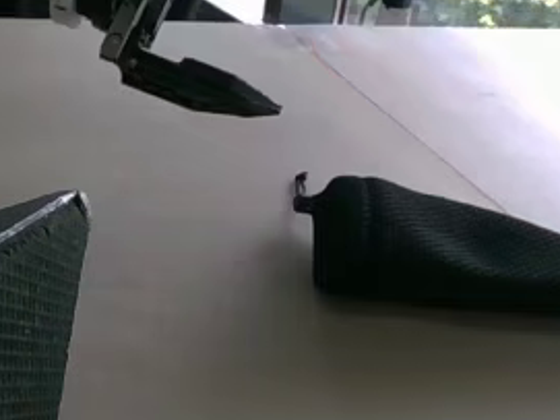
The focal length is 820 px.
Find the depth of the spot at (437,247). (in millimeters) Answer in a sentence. The camera is separated from the spot at (437,247) by 373mm.
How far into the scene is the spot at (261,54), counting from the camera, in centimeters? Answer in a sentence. The range from the camera to the spot at (261,54) is 67.0cm.
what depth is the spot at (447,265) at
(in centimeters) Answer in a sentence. In this image, the depth of the spot at (447,265) is roughly 36.7cm.
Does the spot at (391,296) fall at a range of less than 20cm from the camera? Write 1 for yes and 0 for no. 0
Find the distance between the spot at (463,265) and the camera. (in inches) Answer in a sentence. From where the picture was taken, the spot at (463,265) is about 14.5in away.
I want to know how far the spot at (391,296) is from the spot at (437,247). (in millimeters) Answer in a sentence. Measured point to point, the spot at (391,296) and the spot at (437,247) are 31mm apart.
